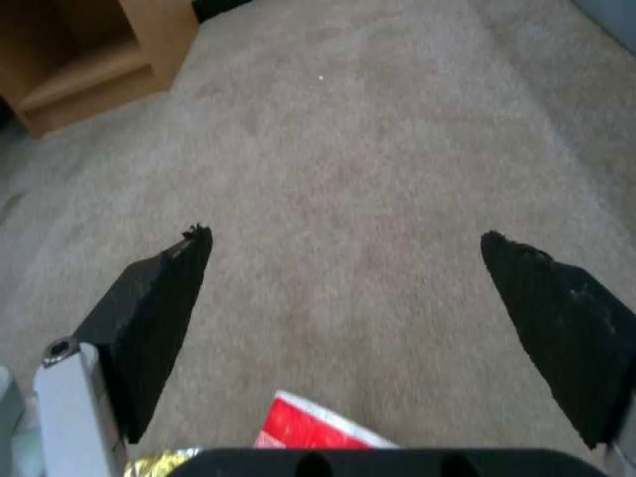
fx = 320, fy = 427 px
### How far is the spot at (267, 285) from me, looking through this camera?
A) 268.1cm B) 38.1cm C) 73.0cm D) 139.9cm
B

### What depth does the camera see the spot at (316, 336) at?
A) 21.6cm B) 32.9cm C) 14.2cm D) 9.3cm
B

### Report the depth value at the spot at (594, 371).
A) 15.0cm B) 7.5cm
B

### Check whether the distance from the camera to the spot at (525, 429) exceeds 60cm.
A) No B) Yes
A

